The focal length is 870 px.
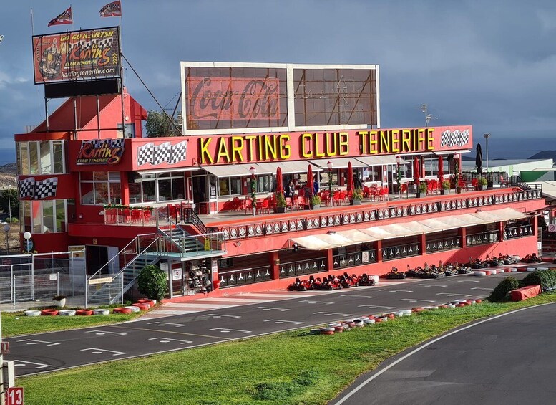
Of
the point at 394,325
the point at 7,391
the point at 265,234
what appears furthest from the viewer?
the point at 265,234

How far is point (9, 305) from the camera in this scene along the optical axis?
38.4m

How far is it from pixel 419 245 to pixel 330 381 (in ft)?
115

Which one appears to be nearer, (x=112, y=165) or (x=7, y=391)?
(x=7, y=391)

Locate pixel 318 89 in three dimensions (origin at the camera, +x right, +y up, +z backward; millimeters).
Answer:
(2725, 7690, -59031)

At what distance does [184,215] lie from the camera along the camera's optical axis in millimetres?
44500

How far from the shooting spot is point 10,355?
27.6 meters

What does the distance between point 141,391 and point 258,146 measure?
32880 mm

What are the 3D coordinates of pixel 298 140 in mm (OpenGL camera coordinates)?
(1334, 3957, -55812)

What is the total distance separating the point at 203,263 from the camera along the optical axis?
43375 millimetres

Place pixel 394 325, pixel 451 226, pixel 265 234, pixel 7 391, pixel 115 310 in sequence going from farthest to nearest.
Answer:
1. pixel 451 226
2. pixel 265 234
3. pixel 115 310
4. pixel 394 325
5. pixel 7 391

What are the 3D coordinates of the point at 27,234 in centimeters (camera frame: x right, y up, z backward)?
(-1149, -144, -3981)

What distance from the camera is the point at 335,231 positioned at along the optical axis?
50062 mm

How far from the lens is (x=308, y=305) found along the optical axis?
1522 inches

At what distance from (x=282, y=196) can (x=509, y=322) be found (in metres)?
23.1

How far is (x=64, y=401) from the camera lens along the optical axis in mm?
20578

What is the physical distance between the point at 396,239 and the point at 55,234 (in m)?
20.9

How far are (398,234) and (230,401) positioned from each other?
3305cm

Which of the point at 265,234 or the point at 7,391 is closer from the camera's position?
the point at 7,391

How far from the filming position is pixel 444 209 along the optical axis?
5809 cm

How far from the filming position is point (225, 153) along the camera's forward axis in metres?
51.2

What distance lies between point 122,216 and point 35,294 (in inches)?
293

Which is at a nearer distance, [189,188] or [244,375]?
[244,375]
